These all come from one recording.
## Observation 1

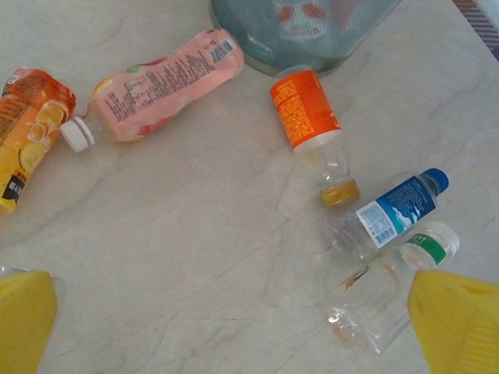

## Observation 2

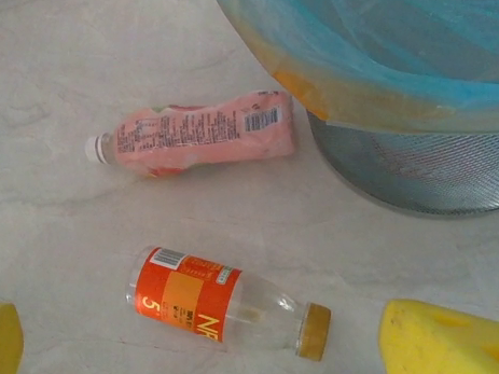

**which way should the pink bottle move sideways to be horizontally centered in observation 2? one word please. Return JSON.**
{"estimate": "right"}

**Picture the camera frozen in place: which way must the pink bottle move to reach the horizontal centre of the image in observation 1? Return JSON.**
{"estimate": "right"}

